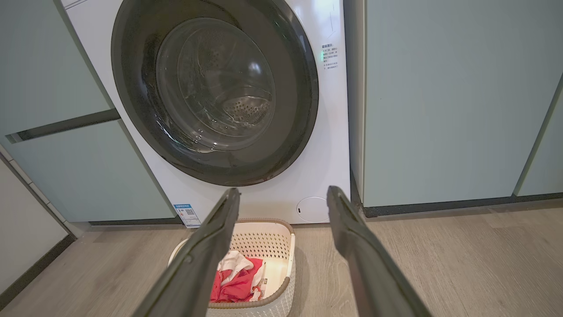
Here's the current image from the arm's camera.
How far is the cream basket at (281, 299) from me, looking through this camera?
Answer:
~40.3 cm
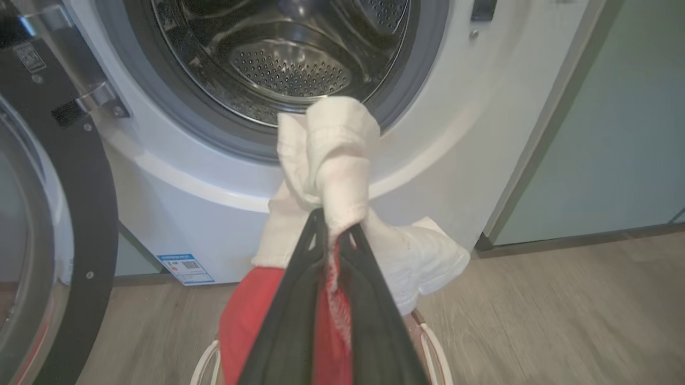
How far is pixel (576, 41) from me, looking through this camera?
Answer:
~27.1 cm
